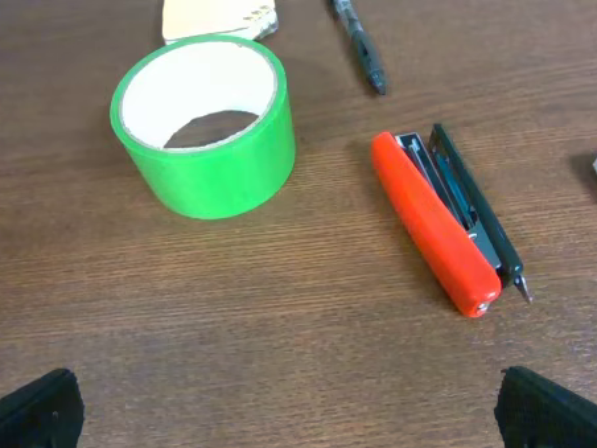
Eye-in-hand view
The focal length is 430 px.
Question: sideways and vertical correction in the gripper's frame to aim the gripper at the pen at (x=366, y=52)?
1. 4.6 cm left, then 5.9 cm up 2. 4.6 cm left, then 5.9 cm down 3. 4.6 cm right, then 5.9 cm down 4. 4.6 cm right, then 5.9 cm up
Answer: 4.

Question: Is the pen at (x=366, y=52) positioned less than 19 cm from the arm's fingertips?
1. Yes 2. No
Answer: 2.

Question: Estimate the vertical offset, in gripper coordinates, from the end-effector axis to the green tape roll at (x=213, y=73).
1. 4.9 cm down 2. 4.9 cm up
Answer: 2.

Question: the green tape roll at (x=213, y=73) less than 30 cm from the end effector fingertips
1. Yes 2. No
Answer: 1.

